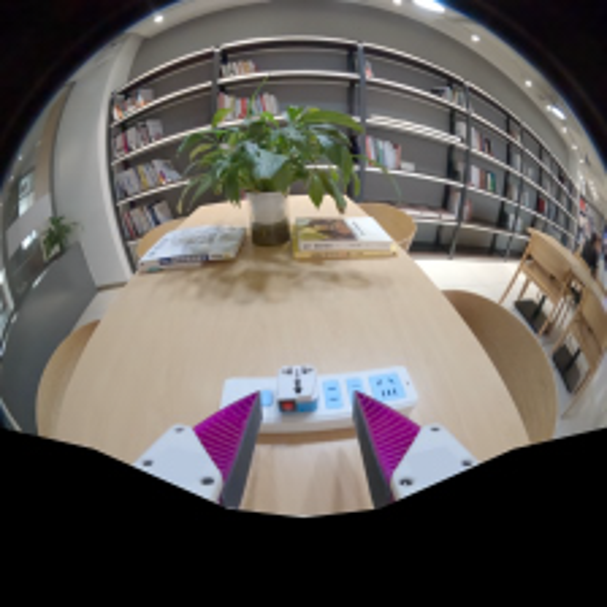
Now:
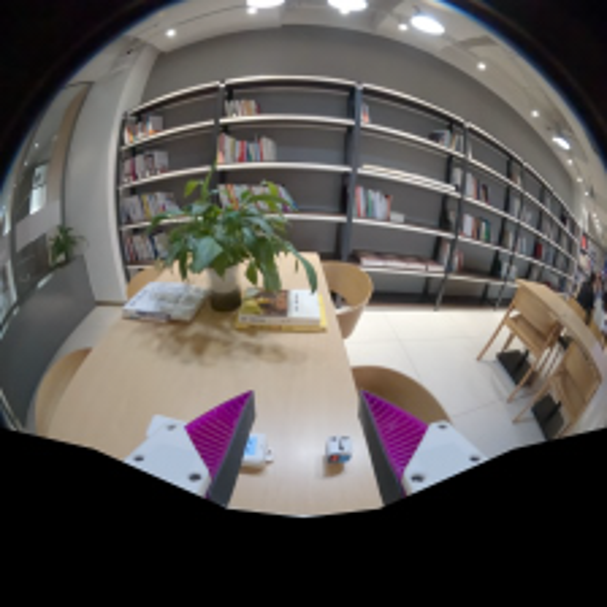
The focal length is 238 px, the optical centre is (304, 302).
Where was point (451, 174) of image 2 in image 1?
[454, 127]
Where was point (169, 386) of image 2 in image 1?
[230, 335]
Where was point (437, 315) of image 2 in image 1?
[453, 263]
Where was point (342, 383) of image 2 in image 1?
[440, 306]
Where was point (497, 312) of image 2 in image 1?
[508, 263]
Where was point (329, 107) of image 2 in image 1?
[329, 64]
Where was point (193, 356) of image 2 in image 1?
[253, 294]
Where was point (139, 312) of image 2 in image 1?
[163, 260]
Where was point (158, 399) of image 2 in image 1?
[218, 357]
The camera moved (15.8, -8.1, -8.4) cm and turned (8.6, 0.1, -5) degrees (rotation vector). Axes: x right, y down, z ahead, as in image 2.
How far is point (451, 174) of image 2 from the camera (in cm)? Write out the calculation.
Same point in image 1: (454, 127)
Lens distortion: too large to triangulate
Depth ≈ 172.6 cm
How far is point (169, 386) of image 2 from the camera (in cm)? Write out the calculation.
Same point in image 1: (230, 335)
Lens distortion: too large to triangulate
Depth ≈ 39.6 cm
